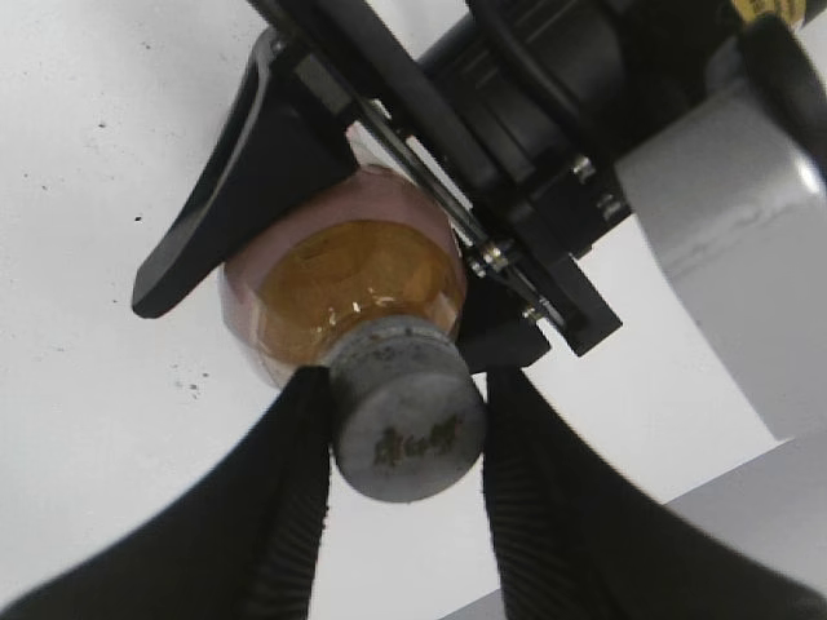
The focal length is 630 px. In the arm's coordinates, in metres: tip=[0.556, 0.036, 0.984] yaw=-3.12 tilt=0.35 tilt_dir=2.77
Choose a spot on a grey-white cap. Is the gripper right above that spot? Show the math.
Grey-white cap: pixel (408, 435)
Spot straight below the gripper: (410, 419)
Error right in the picture ≈ -0.004 m
Error up in the picture ≈ 0.007 m (as if seen from straight overhead; perspective puts the point's pixel below the landing spot)
Picture right, in the arm's axes = (cos(yaw), sin(yaw)) = (cos(-3.12), sin(-3.12)) = (-1.000, -0.022)
Picture up, in the arm's axes = (-sin(yaw), cos(yaw)) = (0.022, -1.000)
Move = error right × picture right + error up × picture up = -0.004 × (-1.000, -0.022) + 0.007 × (0.022, -1.000) = (0.004, -0.007) m
Target = tip + move = (0.556, 0.036) + (0.004, -0.007) = (0.560, 0.029) m
Distance to move = √(0.004² + (-0.007)²) = 0.008 m
Lined up (within 0.02 m)? 0.008 < 0.02, so yes
